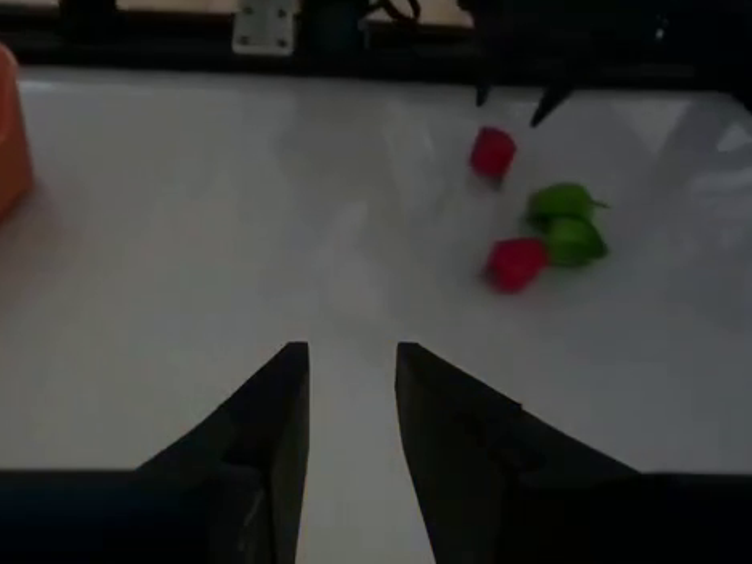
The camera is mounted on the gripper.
The estimated width of the small red pepper at pixel (520, 258) is four centimetres.
